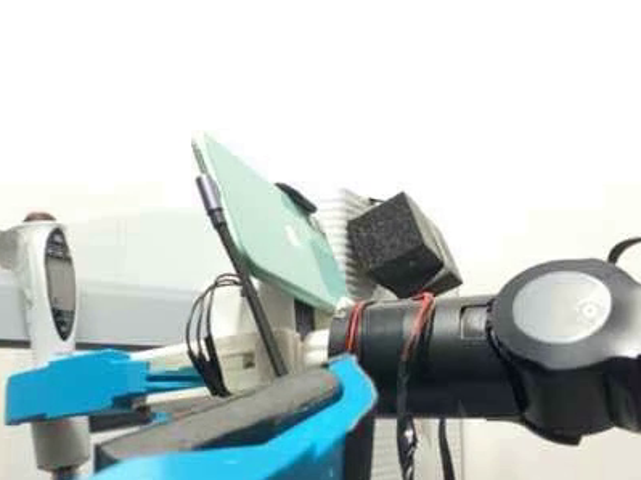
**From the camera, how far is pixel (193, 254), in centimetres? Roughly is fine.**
about 61 centimetres

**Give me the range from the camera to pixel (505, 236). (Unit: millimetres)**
about 837 millimetres

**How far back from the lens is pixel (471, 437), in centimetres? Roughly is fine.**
about 82 centimetres

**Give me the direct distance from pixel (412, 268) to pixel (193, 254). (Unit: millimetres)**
about 197 millimetres

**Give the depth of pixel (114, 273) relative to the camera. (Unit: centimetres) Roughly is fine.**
about 64 centimetres

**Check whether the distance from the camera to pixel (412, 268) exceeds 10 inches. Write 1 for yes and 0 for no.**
1

